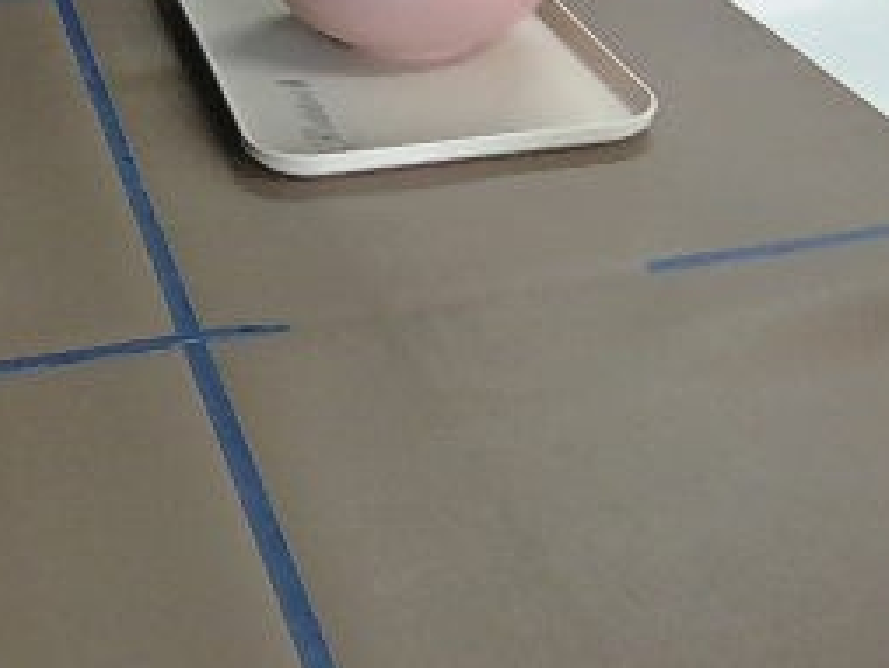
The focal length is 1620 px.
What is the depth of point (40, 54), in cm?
90.8
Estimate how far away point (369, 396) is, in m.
0.62
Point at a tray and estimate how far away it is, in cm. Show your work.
Pixel: (323, 110)
Opposite edges: (196, 44), (643, 129)
Span in the image = sqrt((643 - 196)^2 + (129 - 44)^2) = 455 px
Actual span: about 25.6 cm
Distance from the camera = focal length * actual span / span in the image = 1620 * 25.6 / 455 = 91.1 cm
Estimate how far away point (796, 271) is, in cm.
72.0
